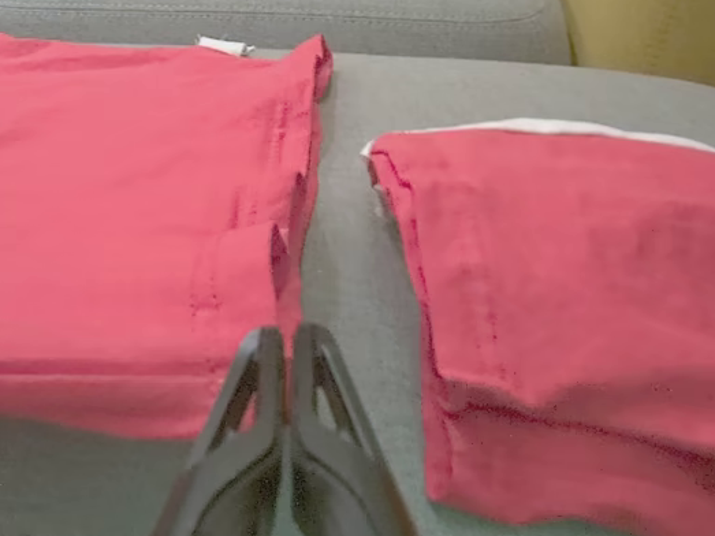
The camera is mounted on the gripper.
Prompt: Please determine whether the surface at x=305, y=149 is closer to the camera than the surface at x=655, y=379.
Response: no

Prompt: I'm wondering how far the surface at x=194, y=244 is from the surface at x=655, y=379. In centimeters, please.
Response: Around 12.9 centimetres.

Prompt: How far apart, point to point, are the surface at x=561, y=481 and the surface at x=305, y=149 in centimeters?
Response: About 14.8 centimetres.

Prompt: How far from the camera would you say the surface at x=561, y=481 is in centimeters?
Response: About 17.6 centimetres.

